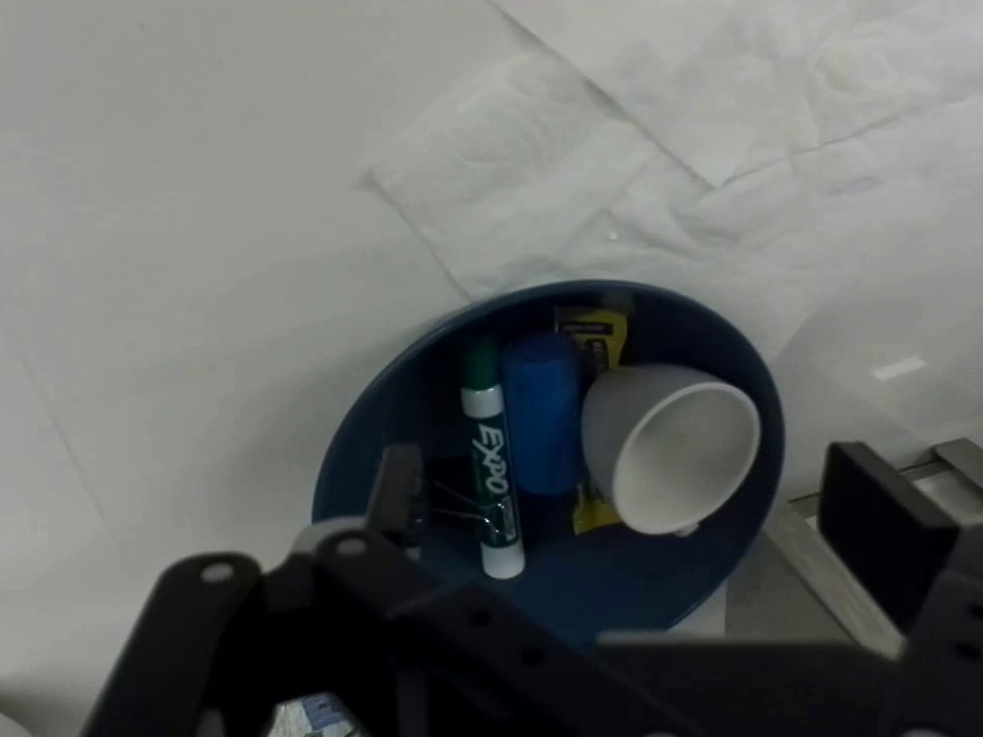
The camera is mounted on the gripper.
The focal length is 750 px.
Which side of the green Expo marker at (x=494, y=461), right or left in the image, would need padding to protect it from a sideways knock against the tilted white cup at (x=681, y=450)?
Right.
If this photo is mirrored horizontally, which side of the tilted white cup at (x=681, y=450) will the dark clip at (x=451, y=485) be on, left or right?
Right.
